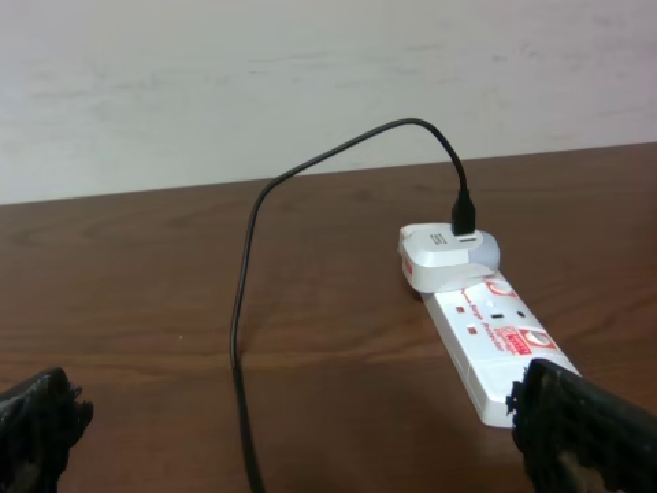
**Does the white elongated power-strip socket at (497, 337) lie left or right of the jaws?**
right

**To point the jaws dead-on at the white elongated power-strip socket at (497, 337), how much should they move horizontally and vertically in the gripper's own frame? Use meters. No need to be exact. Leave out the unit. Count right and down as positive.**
[0.14, 0.11]

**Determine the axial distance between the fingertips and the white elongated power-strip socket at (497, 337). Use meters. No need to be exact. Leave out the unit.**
0.17

